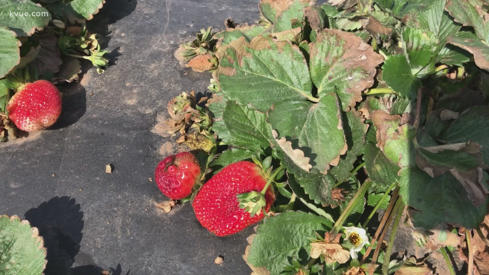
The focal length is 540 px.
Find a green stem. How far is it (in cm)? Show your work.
Position in the image: (392, 236)
Edges: (384, 274), (401, 199)
Span in the image = √((401 − 384)² + (274 − 199)²) = 77 px
Real span ≈ 4.5 cm
Depth = focal length × real span / span in the image = 540 × 4.5 / 77 = 31.6 cm
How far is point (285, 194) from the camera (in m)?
0.34
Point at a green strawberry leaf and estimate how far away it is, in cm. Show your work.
Position in the image: (263, 73)
Edges: (219, 66), (310, 80)
Span in the image = √((310 − 219)² + (80 − 66)²) = 92 px
Real span ≈ 5.6 cm
Depth = focal length × real span / span in the image = 540 × 5.6 / 92 = 32.9 cm
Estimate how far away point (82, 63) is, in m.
0.45
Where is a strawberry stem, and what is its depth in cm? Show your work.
Position in the image: (350, 207)
Edges: (331, 235), (368, 181)
Span in the image = √((368 − 331)² + (235 − 181)²) = 65 px
Real span ≈ 3.8 cm
Depth = focal length × real span / span in the image = 540 × 3.8 / 65 = 31.6 cm
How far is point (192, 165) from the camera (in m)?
0.35
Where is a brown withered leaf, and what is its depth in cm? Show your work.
Position in the image: (342, 66)
Edges: (323, 30), (361, 99)
Span in the image = √((361 − 323)² + (99 − 30)²) = 79 px
Real span ≈ 4.7 cm
Depth = focal length × real span / span in the image = 540 × 4.7 / 79 = 32.1 cm
